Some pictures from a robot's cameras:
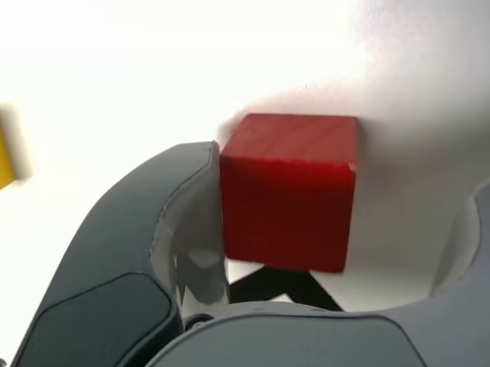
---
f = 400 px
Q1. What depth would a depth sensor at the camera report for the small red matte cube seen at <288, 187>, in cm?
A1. Roughly 11.5 centimetres

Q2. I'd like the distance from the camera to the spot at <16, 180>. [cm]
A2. Roughly 20.1 centimetres

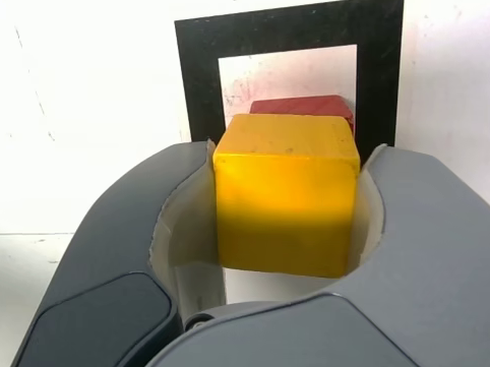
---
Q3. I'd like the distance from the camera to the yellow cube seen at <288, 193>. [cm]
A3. Roughly 10.7 centimetres

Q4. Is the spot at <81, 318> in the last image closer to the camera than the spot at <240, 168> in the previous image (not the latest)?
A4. Yes

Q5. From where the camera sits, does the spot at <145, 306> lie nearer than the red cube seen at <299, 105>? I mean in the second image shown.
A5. Yes

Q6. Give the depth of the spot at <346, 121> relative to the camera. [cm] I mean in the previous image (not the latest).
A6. Roughly 14.0 centimetres

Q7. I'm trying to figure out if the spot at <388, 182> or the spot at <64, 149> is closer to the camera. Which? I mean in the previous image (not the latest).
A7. The spot at <388, 182>

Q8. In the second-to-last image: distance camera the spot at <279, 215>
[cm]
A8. Roughly 12.0 centimetres

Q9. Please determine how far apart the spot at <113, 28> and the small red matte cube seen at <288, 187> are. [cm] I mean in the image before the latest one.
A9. Roughly 9.5 centimetres

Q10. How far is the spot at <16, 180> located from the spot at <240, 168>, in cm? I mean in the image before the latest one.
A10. Roughly 14.6 centimetres

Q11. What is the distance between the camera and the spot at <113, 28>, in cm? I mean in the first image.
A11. Roughly 15.0 centimetres

